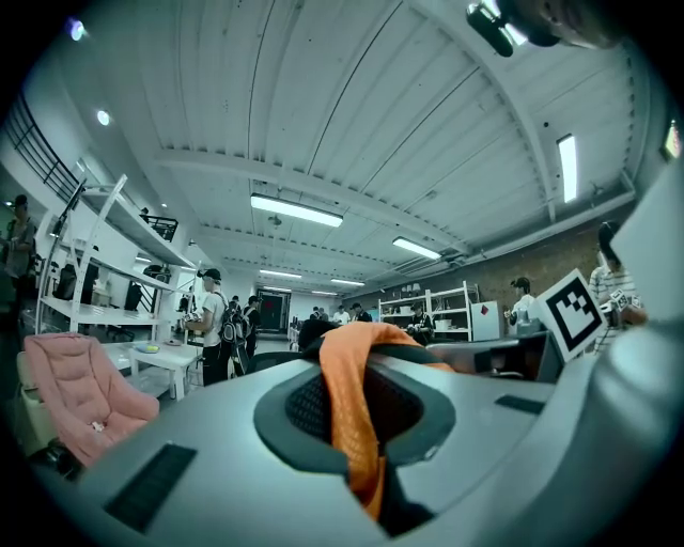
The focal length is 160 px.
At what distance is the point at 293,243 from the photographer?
3622 mm

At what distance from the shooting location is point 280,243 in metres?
3.499

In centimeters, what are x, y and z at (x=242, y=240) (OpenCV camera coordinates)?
(-224.1, -67.1, 317.9)

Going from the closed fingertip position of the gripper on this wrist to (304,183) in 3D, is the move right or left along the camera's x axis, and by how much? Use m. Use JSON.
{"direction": "left", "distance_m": 0.487}

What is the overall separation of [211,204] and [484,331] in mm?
5435

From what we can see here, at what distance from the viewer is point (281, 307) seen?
487.3cm

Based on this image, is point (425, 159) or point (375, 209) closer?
point (425, 159)

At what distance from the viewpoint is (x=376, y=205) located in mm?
2174

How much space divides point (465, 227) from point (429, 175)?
1.598 meters

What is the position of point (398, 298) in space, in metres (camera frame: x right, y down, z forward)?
(1.509, 0.766, 4.392)

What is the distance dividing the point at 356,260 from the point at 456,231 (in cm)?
244.2

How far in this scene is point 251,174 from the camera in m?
1.530

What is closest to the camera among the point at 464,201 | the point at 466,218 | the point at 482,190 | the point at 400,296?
the point at 482,190

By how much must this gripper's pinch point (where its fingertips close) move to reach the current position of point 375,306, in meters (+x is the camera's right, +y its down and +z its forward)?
(0.914, 0.971, 4.558)

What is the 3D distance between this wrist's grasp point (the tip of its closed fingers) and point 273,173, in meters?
2.086

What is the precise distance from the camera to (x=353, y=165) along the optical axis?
1.685 meters

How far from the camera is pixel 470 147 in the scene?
1.224 m

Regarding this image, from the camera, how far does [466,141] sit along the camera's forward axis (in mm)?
1170

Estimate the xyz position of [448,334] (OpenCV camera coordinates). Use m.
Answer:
(2.432, 1.491, 3.276)

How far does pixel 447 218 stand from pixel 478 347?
3.041 metres

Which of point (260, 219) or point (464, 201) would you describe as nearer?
point (464, 201)

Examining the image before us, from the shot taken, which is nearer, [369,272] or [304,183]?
[304,183]

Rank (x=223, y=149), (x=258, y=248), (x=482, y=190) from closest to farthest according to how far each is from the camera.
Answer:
(x=223, y=149)
(x=482, y=190)
(x=258, y=248)

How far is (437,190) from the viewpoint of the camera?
6.307 feet

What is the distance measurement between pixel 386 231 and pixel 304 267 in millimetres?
2727

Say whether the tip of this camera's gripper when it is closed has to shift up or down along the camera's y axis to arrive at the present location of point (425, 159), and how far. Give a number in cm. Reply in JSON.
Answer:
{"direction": "up", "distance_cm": 131.8}

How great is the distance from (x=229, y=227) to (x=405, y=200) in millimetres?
3401
